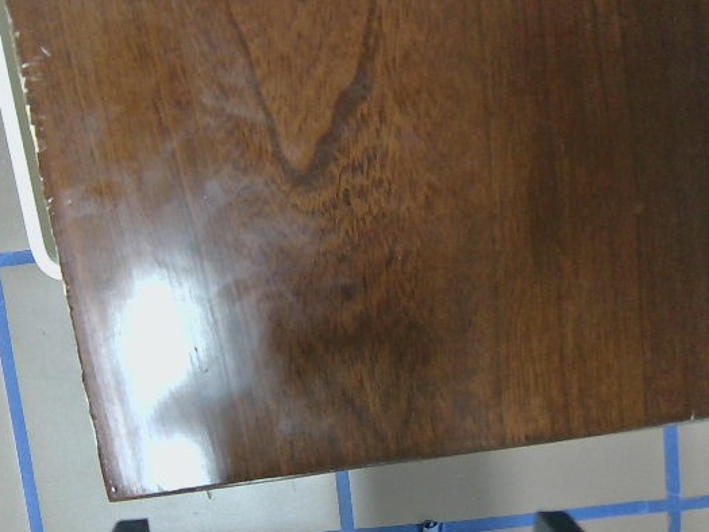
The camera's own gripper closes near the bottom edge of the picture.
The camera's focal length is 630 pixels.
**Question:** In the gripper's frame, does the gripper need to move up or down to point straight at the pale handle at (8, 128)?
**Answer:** up

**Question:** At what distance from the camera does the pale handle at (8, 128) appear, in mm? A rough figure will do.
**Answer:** about 295mm

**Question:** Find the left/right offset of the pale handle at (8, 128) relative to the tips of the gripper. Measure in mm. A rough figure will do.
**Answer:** left: 145mm

